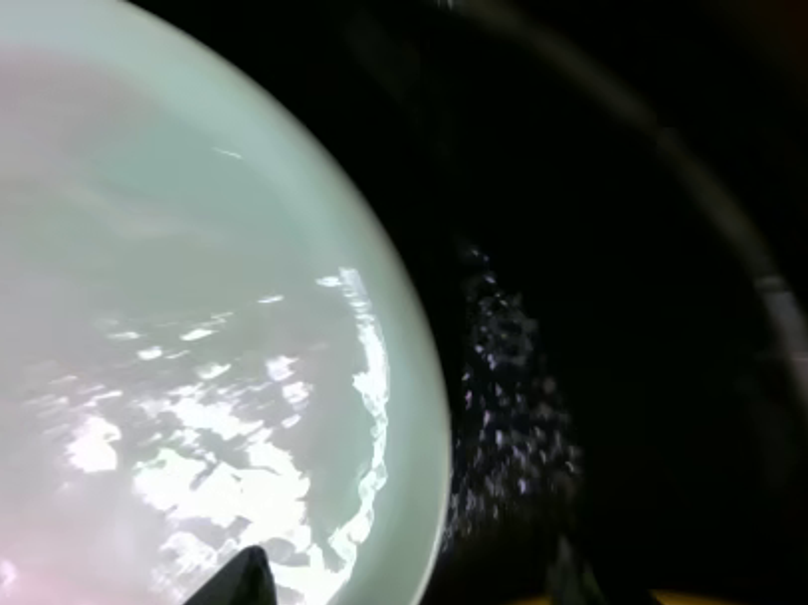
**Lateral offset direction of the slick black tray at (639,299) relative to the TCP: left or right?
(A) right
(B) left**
A

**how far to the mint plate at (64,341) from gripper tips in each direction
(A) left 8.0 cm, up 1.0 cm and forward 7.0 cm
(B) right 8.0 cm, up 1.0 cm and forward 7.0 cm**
A

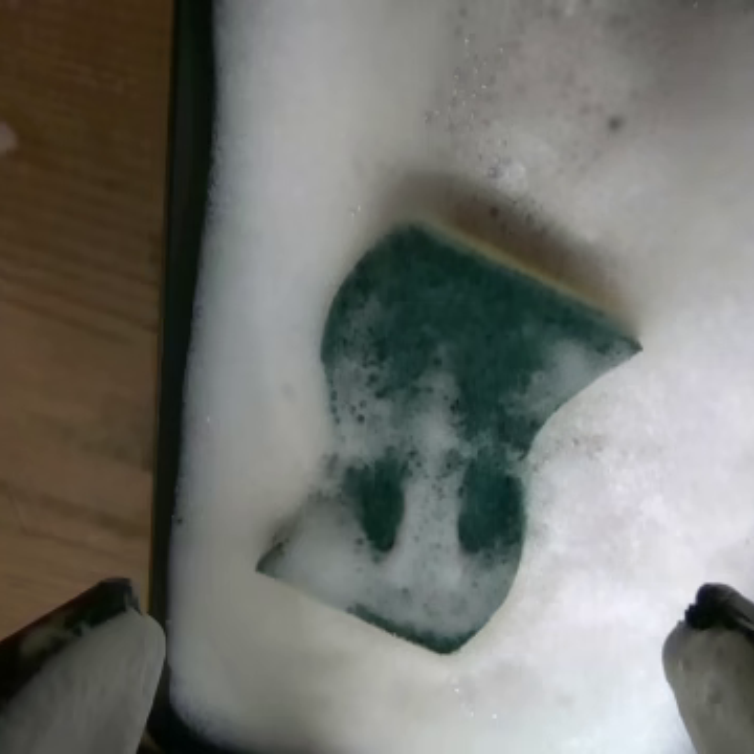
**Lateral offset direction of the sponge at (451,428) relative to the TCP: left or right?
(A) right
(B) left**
A

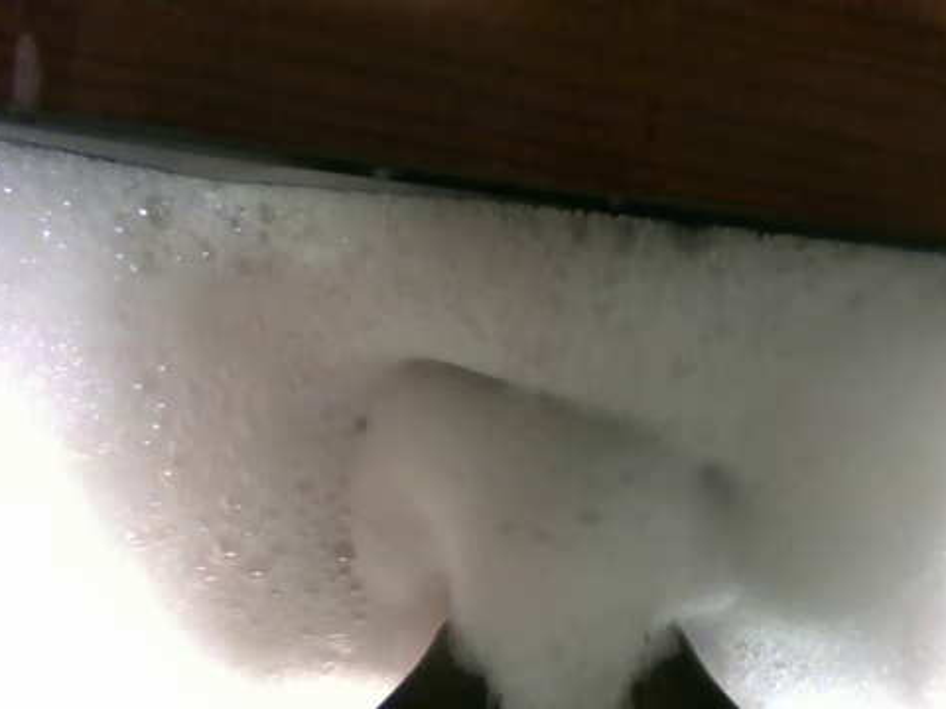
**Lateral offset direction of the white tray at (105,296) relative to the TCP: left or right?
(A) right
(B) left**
B

